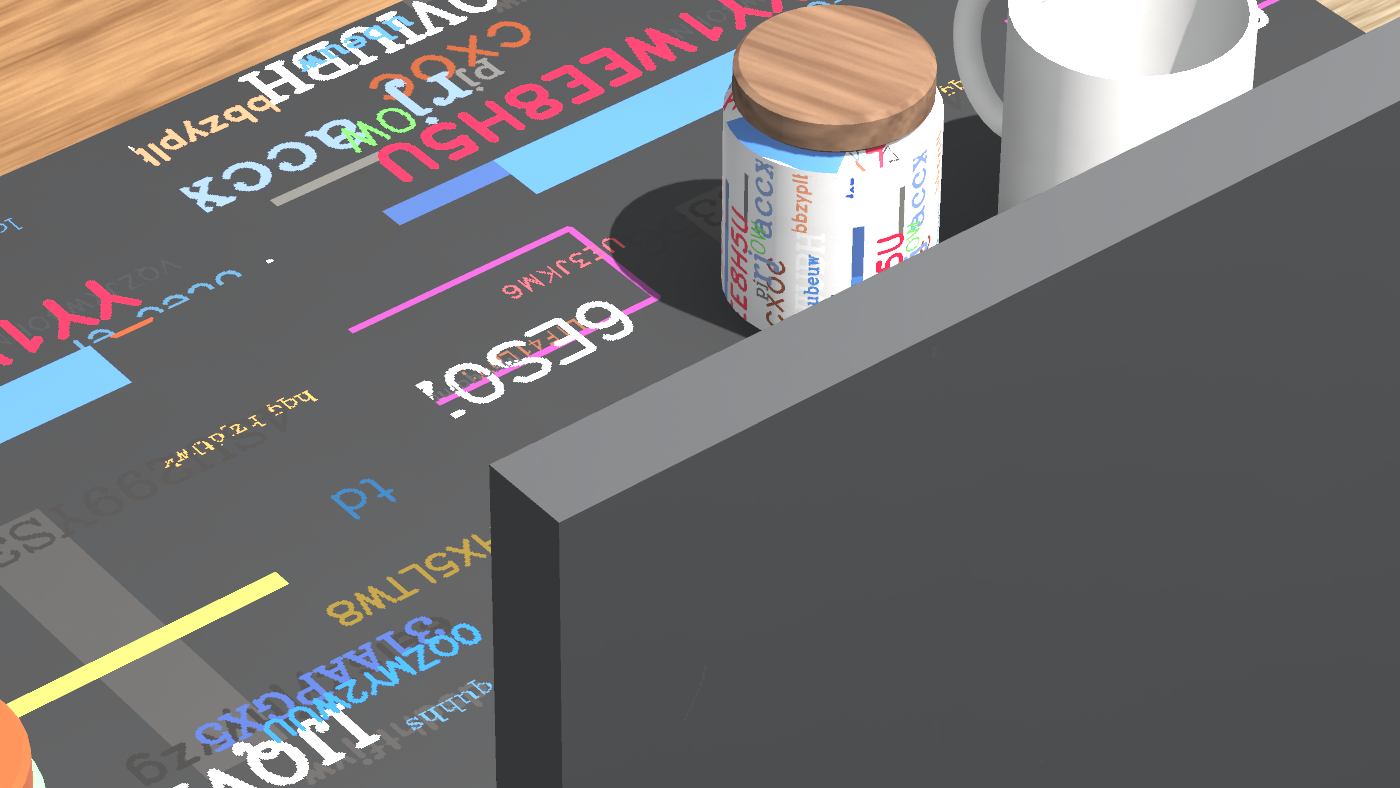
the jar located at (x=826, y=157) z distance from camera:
1.89 meters
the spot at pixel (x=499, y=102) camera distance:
2.05 meters
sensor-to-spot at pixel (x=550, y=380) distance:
1.93 meters
